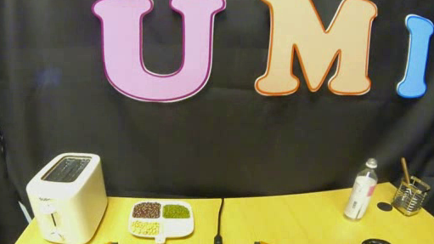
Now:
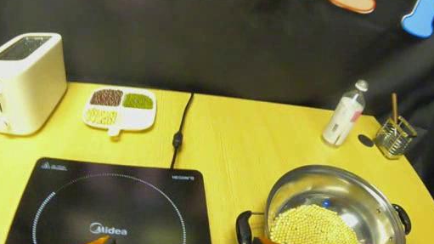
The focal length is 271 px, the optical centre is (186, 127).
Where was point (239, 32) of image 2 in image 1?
[258, 137]
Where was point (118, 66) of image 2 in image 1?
[152, 180]
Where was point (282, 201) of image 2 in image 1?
out of view
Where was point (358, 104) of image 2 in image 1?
[372, 180]
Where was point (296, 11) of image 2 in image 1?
[304, 107]
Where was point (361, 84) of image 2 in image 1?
[371, 162]
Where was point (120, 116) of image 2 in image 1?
[162, 226]
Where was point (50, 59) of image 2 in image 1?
[94, 179]
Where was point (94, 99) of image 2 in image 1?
[136, 212]
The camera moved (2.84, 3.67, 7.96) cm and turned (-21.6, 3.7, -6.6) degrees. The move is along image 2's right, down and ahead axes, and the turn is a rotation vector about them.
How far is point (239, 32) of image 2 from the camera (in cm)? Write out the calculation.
Match in image 1: (258, 137)
Lens distortion: too large to triangulate
Depth by eye ≈ 56.4 cm
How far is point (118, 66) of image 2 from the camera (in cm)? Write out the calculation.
Match in image 1: (152, 180)
Lens distortion: too large to triangulate
Depth by eye ≈ 63.2 cm
